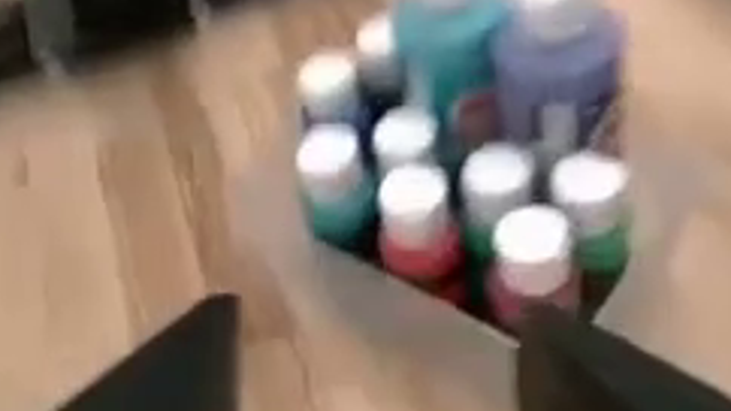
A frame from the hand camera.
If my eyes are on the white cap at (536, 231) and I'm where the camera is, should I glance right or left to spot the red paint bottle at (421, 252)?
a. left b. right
a

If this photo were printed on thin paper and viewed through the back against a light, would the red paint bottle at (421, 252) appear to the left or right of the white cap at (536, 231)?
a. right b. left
a

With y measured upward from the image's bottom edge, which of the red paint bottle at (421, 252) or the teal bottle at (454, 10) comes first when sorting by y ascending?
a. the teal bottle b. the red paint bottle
b

